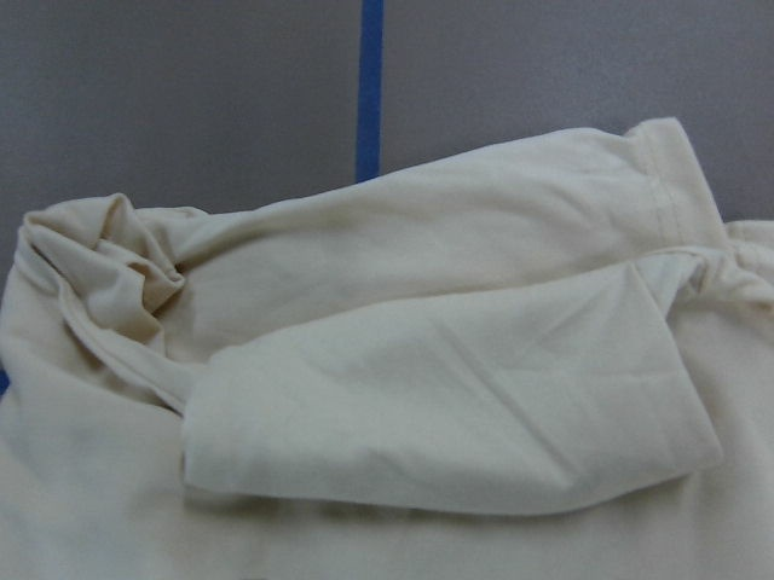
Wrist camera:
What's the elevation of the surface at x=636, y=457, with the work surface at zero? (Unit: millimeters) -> 18
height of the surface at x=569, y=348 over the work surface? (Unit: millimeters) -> 20
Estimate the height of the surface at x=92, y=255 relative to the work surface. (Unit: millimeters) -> 31
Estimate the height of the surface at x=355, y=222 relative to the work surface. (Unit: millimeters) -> 21
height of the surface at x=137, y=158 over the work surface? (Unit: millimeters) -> 0
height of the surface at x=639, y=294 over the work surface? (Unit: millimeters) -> 22
